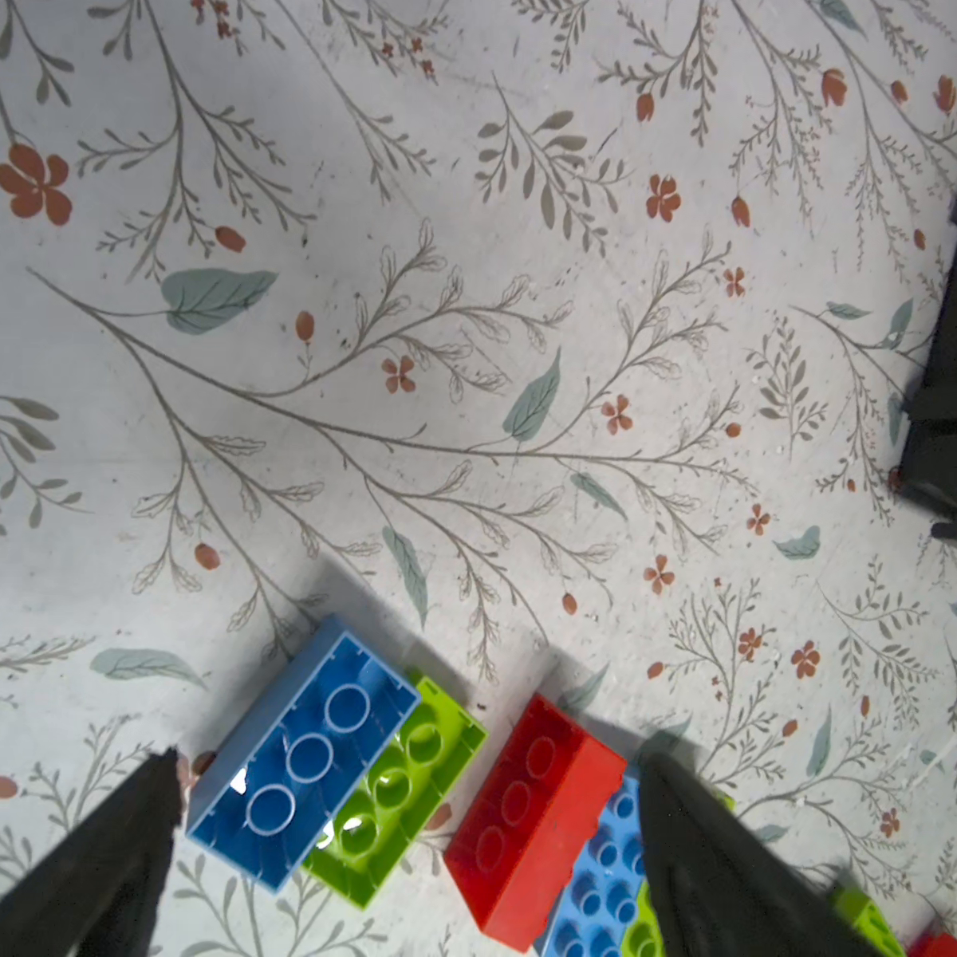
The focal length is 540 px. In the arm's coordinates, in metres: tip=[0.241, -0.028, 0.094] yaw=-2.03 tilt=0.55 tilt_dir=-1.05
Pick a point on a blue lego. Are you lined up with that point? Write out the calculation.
Blue lego: at (306, 742)
Spot straight below the gripper: (334, 661)
Gap right in the picture ~ -0.008 m
Gap up in the picture ~ -0.022 m
Picture right, in the arm's axes = (cos(yaw), sin(yaw)) = (cos(-2.03), sin(-2.03)) = (-0.443, -0.896)
Picture up, in the arm's axes = (-sin(yaw), cos(yaw)) = (0.896, -0.443)
Move = gap right * picture right + gap up * picture up = -0.008 * (-0.443, -0.896) + (-0.022) * (0.896, -0.443) = (-0.016, 0.017) m
Goal = tip + move = (0.241, -0.028) + (-0.016, 0.017) = (0.225, -0.011) m
Length of the move = sqrt((-0.016)**2 + 0.017**2) = 0.023 m
Lined up (within 0.02 m)? 0.023 >= 0.02, so no
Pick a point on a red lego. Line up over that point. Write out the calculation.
Red lego: at (529, 822)
Spot straight below the gripper: (334, 661)
Gap right in the picture ~ 0.059 m
Gap up in the picture ~ -0.052 m
Picture right, in the arm's axes = (cos(yaw), sin(yaw)) = (cos(-2.03), sin(-2.03)) = (-0.443, -0.896)
Picture up, in the arm's axes = (-sin(yaw), cos(yaw)) = (0.896, -0.443)
Move = gap right * picture right + gap up * picture up = 0.059 * (-0.443, -0.896) + (-0.052) * (0.896, -0.443) = (-0.073, -0.030) m
Goal = tip + move = (0.241, -0.028) + (-0.073, -0.030) = (0.168, -0.058) m
Length of the move = sqrt((-0.073)**2 + (-0.030)**2) = 0.079 m
Lined up before the move (within 0.02 m)? 0.079 >= 0.02, so no
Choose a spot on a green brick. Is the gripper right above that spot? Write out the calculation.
Green brick: at (391, 805)
Spot straight below the gripper: (334, 661)
Gap right in the picture ~ 0.019 m
Gap up in the picture ~ -0.047 m
Picture right, in the arm's axes = (cos(yaw), sin(yaw)) = (cos(-2.03), sin(-2.03)) = (-0.443, -0.896)
Picture up, in the arm's axes = (-sin(yaw), cos(yaw)) = (0.896, -0.443)
Move = gap right * picture right + gap up * picture up = 0.019 * (-0.443, -0.896) + (-0.047) * (0.896, -0.443) = (-0.051, 0.004) m
Goal = tip + move = (0.241, -0.028) + (-0.051, 0.004) = (0.190, -0.024) m
Length of the move = sqrt((-0.051)**2 + 0.004**2) = 0.051 m
Lined up (within 0.02 m)? 0.051 >= 0.02, so no
